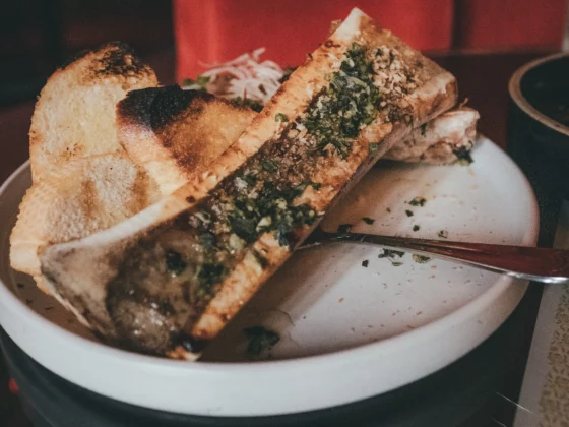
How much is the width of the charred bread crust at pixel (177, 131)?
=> Something like 0.050 m.
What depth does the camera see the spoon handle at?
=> Looks like 0.318 m.
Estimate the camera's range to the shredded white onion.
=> Approximately 0.482 m.
